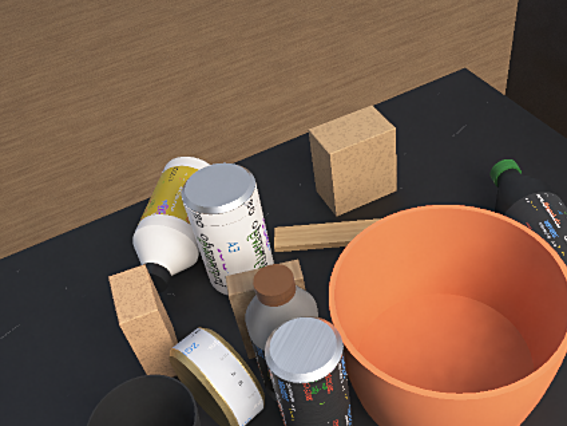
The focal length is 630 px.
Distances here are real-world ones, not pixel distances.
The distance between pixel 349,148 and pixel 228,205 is 157 millimeters.
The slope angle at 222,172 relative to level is 0°.
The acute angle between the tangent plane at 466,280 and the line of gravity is 10°.
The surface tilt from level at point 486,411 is 87°.
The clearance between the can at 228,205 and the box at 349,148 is 89 millimeters.
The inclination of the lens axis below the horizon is 44°.
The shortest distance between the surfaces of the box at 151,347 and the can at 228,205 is 55 millimeters.
